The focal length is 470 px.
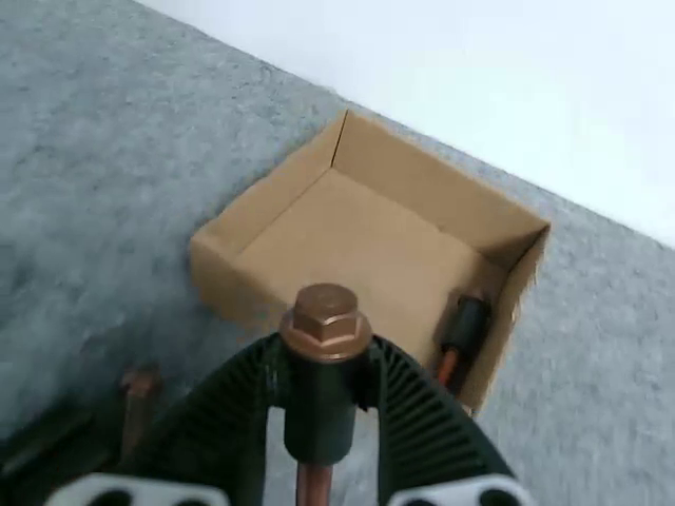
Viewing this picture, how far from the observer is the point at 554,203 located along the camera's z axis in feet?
1.273

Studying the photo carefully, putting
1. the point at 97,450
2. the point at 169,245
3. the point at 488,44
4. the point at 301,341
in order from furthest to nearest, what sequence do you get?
the point at 488,44 > the point at 169,245 > the point at 97,450 > the point at 301,341

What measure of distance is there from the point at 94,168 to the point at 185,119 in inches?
3.09

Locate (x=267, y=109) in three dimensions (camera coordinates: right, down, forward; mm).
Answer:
(-67, -117, 385)

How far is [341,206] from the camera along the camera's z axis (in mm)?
330

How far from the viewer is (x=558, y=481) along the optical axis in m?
0.241

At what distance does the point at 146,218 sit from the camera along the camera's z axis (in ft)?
0.949

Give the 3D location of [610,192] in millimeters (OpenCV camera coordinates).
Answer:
(206, -48, 378)

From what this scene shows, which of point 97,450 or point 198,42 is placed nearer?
point 97,450

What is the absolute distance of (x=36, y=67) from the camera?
358 mm

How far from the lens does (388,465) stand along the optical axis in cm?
8.2

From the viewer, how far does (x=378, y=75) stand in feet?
1.294

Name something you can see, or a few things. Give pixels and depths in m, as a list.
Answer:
- box (360,238): 0.314 m
- black sleeve (319,410): 0.113 m
- copper bolt (326,320): 0.104 m

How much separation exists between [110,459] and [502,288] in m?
0.237

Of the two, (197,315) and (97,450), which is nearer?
(97,450)

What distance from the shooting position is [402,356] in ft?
0.372

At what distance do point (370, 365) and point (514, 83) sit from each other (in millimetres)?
307

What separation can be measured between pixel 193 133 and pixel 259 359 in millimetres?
280
